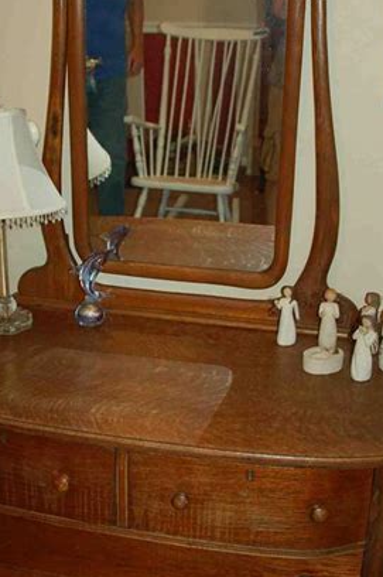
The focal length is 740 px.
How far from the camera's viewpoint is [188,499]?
1516 mm

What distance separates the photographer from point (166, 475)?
1508 millimetres

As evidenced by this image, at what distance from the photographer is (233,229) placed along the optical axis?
1826 millimetres

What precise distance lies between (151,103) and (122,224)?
32cm

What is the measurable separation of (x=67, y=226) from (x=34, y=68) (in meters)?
0.42

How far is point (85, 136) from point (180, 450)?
843 mm

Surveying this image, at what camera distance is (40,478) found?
1.58 meters

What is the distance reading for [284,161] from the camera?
68.8 inches

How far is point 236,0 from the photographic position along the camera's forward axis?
5.41 ft

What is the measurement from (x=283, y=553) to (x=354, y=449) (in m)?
0.29

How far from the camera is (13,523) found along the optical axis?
1.66 m

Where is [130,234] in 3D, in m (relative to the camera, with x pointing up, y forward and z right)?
(0.14, 1.88, -0.16)

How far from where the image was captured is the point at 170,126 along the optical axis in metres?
1.77

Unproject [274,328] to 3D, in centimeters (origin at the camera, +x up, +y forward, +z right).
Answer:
(-10, 183, 20)

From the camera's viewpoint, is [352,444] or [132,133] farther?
[132,133]

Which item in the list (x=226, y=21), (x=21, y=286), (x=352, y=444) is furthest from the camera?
(x=21, y=286)

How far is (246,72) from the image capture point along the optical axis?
170 cm

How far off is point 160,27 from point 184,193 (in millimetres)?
399

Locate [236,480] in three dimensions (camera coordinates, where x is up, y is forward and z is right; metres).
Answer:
(-0.38, 1.48, 0.09)

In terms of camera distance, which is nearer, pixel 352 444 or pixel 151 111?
pixel 352 444

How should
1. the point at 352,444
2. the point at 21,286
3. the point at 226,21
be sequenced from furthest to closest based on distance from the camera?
the point at 21,286, the point at 226,21, the point at 352,444

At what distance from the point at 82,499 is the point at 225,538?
31 cm

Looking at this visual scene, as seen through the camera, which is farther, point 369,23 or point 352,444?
point 369,23
